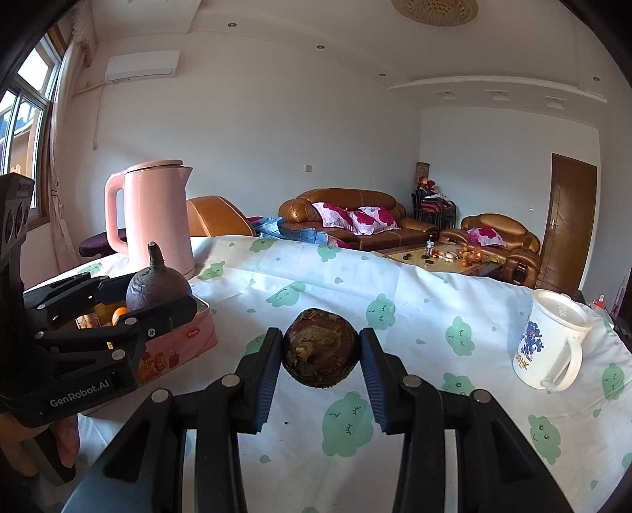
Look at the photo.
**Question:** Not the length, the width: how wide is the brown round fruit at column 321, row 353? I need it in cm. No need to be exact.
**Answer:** 4 cm.

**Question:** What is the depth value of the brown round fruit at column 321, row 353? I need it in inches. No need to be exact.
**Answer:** 4 in.

